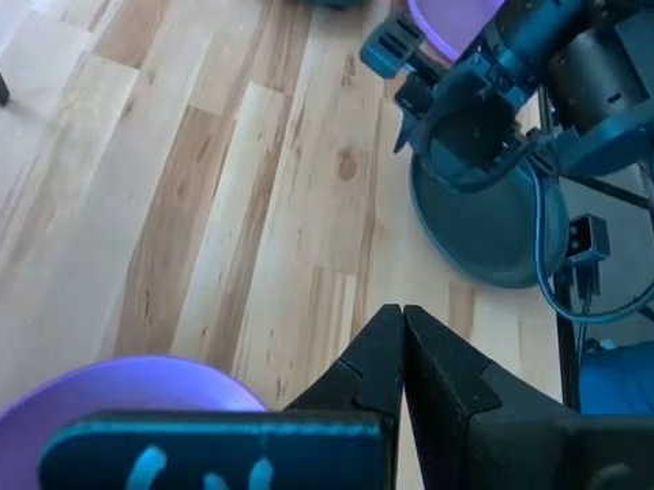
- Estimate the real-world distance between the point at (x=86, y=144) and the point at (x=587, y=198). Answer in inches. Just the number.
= 82.5
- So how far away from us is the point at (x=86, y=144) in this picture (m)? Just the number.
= 0.356
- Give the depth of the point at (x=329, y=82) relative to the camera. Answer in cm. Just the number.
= 46.2
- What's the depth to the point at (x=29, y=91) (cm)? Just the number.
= 35.7
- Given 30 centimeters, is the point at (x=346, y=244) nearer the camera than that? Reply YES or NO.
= NO
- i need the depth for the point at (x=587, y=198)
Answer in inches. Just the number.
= 75.8
